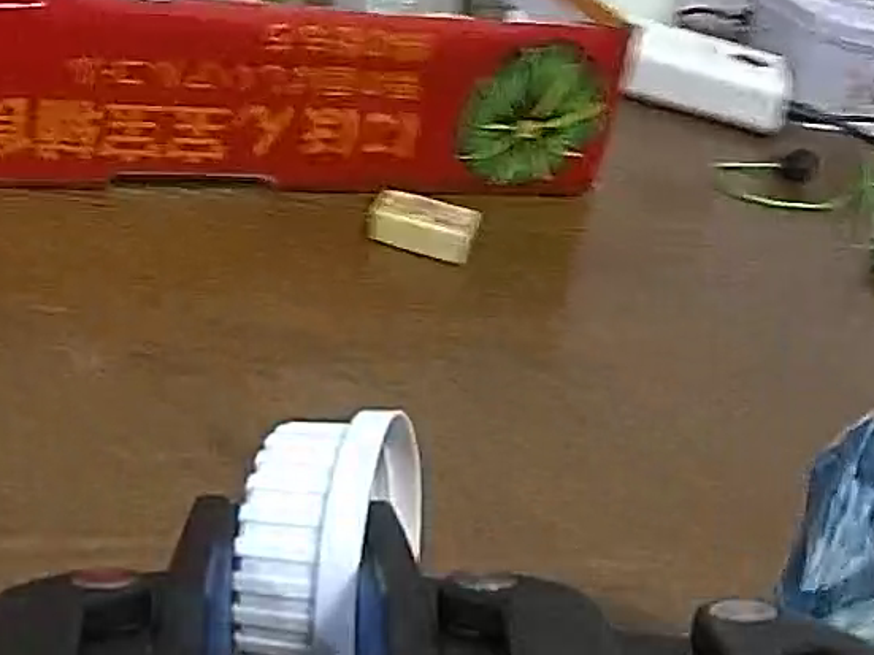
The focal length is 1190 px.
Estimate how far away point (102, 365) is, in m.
0.308
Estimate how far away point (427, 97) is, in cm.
41.1
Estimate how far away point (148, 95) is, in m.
0.381
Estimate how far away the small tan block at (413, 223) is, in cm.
38.9
